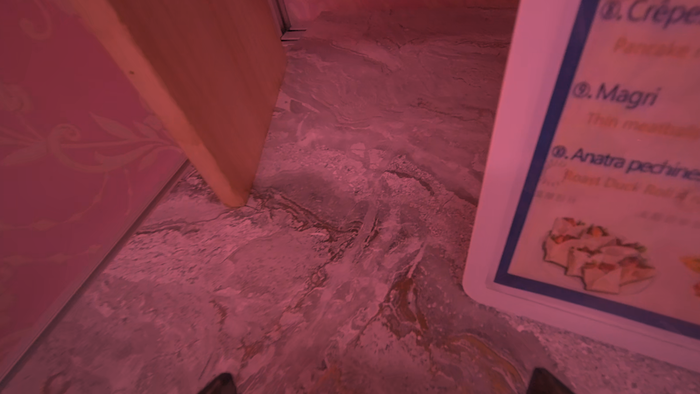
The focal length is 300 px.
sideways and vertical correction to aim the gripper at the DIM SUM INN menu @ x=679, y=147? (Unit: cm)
right: 8.0 centimeters; up: 6.7 centimeters
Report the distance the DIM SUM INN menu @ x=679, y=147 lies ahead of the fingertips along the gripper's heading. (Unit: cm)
approx. 1.7 centimeters
